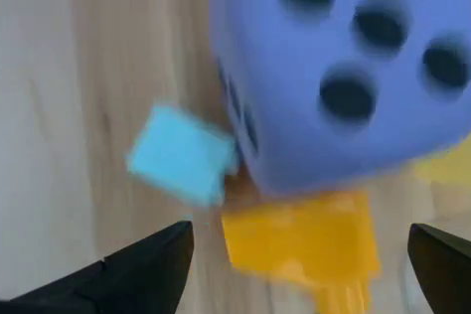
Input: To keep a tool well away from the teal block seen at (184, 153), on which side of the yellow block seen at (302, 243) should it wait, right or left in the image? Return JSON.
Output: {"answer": "right"}
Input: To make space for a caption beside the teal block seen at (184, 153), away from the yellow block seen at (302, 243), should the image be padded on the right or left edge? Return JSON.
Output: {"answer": "left"}
